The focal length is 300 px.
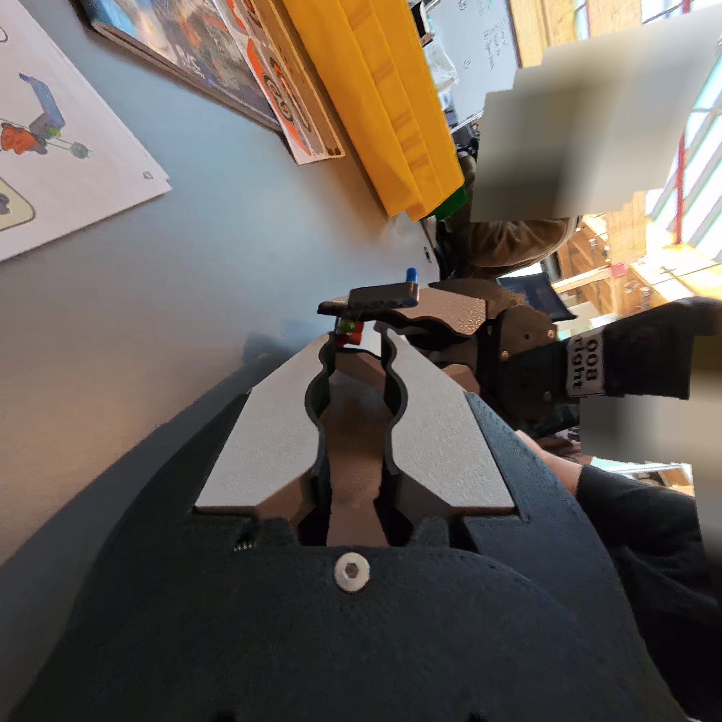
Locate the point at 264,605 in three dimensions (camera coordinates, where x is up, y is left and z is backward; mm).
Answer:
(-37, 15, -47)

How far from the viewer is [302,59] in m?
0.303

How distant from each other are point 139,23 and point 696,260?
7.562m

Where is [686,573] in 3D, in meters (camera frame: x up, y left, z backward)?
(-0.191, -0.293, -0.273)

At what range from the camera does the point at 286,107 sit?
0.776 feet

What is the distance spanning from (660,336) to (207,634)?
19.1cm

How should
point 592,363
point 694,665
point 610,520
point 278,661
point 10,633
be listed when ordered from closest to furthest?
point 278,661 → point 10,633 → point 592,363 → point 694,665 → point 610,520

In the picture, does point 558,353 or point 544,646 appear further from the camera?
point 558,353

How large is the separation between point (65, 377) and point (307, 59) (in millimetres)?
396

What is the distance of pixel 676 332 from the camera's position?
0.431 feet

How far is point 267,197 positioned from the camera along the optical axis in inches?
7.41

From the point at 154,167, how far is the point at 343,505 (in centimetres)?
18.3

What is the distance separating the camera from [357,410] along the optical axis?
0.693ft

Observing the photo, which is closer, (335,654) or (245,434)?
(335,654)

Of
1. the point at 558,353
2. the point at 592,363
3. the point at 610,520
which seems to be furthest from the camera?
the point at 610,520

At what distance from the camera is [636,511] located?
0.318 meters

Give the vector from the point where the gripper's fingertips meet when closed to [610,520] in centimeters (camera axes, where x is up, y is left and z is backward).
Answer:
(-18.6, -27.0, -17.4)

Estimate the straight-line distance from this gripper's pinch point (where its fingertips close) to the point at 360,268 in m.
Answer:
0.151

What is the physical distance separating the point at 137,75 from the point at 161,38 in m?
0.031

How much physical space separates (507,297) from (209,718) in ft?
0.688

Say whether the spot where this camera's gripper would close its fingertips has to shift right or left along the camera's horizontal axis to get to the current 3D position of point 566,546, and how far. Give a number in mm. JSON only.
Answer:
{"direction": "right", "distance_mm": 39}

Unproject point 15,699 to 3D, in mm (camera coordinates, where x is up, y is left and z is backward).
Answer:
(-69, 71, -62)

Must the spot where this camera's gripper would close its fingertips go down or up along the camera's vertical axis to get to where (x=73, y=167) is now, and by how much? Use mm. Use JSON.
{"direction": "up", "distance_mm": 48}

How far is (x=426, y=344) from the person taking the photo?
0.211 m

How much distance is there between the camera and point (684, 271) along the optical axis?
4.902m

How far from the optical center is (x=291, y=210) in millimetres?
207
